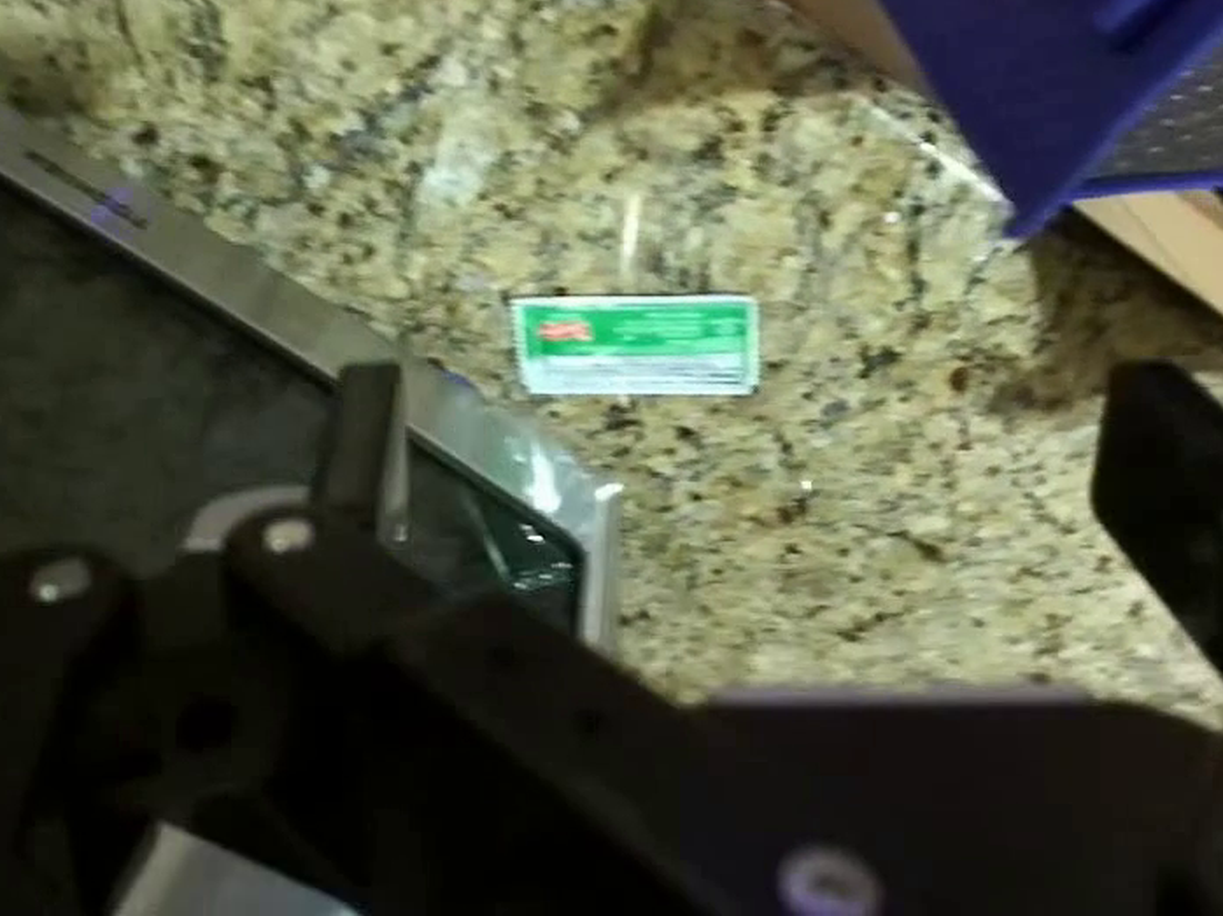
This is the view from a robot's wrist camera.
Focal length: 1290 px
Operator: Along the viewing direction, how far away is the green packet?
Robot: 503 millimeters.
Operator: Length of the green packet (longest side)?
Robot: 94 millimeters.
